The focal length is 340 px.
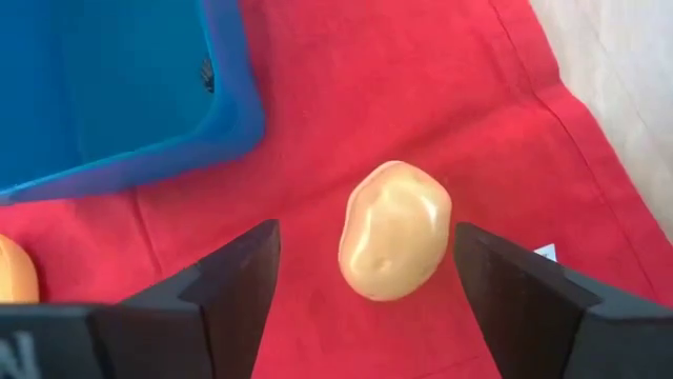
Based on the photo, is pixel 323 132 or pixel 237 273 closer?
pixel 237 273

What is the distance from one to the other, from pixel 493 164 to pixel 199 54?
0.167m

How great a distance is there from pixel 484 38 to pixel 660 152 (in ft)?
0.308

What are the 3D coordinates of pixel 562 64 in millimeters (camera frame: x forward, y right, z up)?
(161, 108, 59)

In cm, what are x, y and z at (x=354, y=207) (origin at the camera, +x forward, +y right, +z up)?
(14.4, 0.8, -0.8)

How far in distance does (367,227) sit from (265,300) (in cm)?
5.4

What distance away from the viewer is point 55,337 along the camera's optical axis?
3.5 centimetres

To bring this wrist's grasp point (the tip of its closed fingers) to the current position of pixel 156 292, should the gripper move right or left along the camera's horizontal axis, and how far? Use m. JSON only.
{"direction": "left", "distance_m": 0.044}

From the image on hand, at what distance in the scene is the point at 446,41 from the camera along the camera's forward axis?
0.169m

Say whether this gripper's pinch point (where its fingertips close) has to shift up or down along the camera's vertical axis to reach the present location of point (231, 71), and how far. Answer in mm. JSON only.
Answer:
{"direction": "up", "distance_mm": 63}

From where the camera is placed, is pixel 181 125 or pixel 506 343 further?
pixel 181 125

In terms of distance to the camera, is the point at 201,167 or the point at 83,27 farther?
the point at 83,27

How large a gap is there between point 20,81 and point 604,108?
28.9cm

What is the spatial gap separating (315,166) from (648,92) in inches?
6.19

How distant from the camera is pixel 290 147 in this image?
17.8 centimetres

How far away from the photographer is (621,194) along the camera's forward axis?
0.151m

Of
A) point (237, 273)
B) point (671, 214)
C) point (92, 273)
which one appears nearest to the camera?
point (237, 273)

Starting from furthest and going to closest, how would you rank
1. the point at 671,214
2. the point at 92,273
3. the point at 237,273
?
the point at 92,273, the point at 671,214, the point at 237,273

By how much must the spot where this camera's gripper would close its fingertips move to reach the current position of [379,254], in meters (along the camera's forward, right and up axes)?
(0.025, 0.007, -0.007)

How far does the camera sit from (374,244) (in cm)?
13.4

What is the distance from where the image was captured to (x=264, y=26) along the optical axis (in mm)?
185

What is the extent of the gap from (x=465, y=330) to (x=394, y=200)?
0.074 meters

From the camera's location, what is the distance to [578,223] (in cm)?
15.3

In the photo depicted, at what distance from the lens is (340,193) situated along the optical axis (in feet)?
0.562

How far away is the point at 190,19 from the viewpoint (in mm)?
193

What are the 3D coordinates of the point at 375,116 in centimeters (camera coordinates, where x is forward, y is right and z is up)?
(17.1, 2.1, 3.6)

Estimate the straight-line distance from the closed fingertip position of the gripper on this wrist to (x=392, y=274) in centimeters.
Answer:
3.2
